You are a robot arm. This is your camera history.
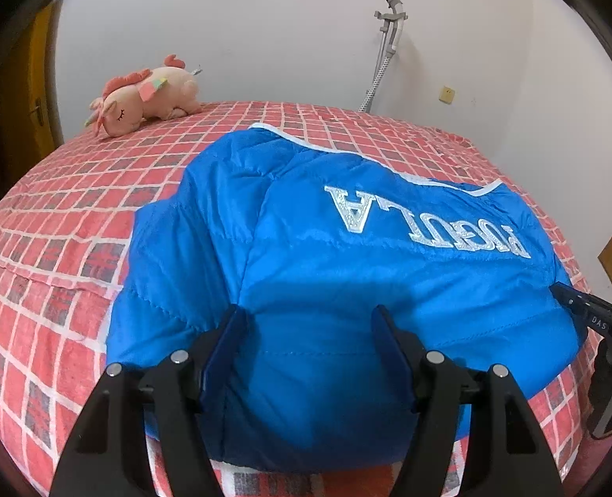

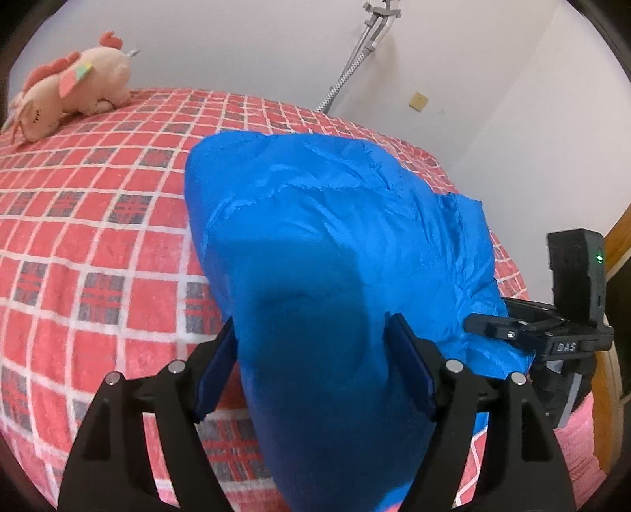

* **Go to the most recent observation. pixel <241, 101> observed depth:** 470 millimetres
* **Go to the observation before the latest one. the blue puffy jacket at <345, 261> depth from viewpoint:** 127 millimetres
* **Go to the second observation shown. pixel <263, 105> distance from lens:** 498 millimetres
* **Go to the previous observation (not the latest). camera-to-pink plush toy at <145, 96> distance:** 371 millimetres
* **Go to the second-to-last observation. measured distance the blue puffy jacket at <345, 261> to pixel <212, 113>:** 585 millimetres
